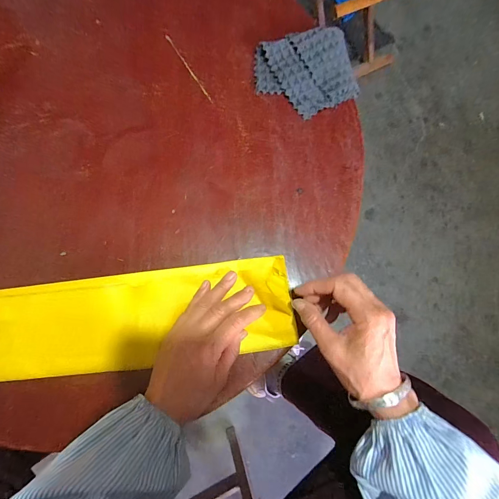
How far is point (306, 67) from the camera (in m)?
0.416
